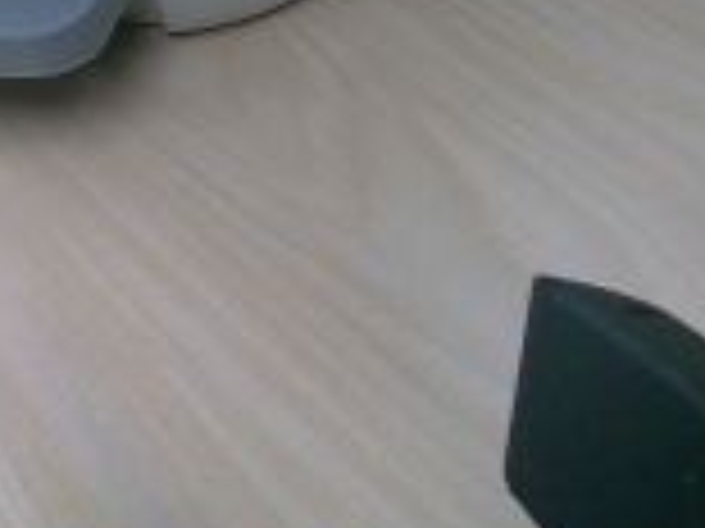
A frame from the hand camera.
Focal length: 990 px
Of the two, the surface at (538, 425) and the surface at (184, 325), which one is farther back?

The surface at (184, 325)

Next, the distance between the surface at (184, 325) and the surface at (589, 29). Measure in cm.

10.6 centimeters

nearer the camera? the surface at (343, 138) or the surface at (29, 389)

The surface at (29, 389)

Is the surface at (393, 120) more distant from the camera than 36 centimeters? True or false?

False

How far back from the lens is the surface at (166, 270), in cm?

18.5 centimeters

